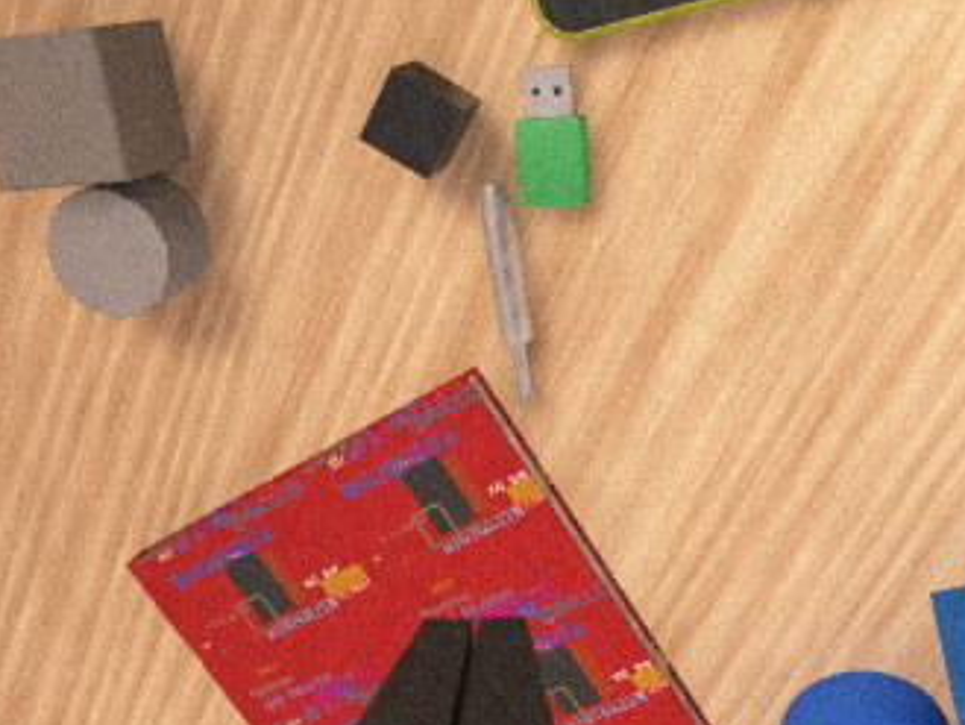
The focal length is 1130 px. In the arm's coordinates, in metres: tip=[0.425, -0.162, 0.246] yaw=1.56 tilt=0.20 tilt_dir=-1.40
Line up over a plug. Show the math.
Plug: pixel (505, 277)
Going straight down, the gripper lands at: (631, 292)
Offset right in the image ≈ -0.031 m
Offset up in the image ≈ 0.005 m
Image right, in the arm's axes = (cos(yaw), sin(yaw)) = (cos(1.56), sin(1.56)) = (0.011, 1.000)
Image up, in the arm's axes = (-sin(yaw), cos(yaw)) = (-1.000, 0.011)
Move = offset right × image right + offset up × image up = -0.031 × (0.011, 1.000) + 0.005 × (-1.000, 0.011) = (-0.005, -0.031) m
Target = tip + move = (0.425, -0.162) + (-0.005, -0.031) = (0.420, -0.193) m
Length of the move = √((-0.005)² + (-0.031)²) = 0.031 m
Lined up before moving (within 0.02 m)? 0.031 ≥ 0.02, so no
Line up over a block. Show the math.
Block: pixel (420, 118)
Going straight down, the gripper lands at: (631, 292)
Offset right in the image ≈ -0.048 m
Offset up in the image ≈ 0.044 m
Image right, in the arm's axes = (cos(yaw), sin(yaw)) = (cos(1.56), sin(1.56)) = (0.011, 1.000)
Image up, in the arm's axes = (-sin(yaw), cos(yaw)) = (-1.000, 0.011)
Move = offset right × image right + offset up × image up = -0.048 × (0.011, 1.000) + 0.044 × (-1.000, 0.011) = (-0.045, -0.048) m
Target = tip + move = (0.425, -0.162) + (-0.045, -0.048) = (0.380, -0.210) m
Length of the move = √((-0.045)² + (-0.048)²) = 0.066 m
Lined up before moving (within 0.02 m)? 0.066 ≥ 0.02, so no
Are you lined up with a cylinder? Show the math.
Cylinder: pixel (127, 245)
Going straight down, the gripper lands at: (631, 292)
Offset right in the image ≈ -0.127 m
Offset up in the image ≈ 0.012 m
Image right, in the arm's axes = (cos(yaw), sin(yaw)) = (cos(1.56), sin(1.56)) = (0.011, 1.000)
Image up, in the arm's axes = (-sin(yaw), cos(yaw)) = (-1.000, 0.011)
Move = offset right × image right + offset up × image up = -0.127 × (0.011, 1.000) + 0.012 × (-1.000, 0.011) = (-0.013, -0.127) m
Target = tip + move = (0.425, -0.162) + (-0.013, -0.127) = (0.412, -0.289) m
Length of the move = √((-0.013)² + (-0.127)²) = 0.128 m
Lined up (within 0.02 m)? 0.128 ≥ 0.02, so no
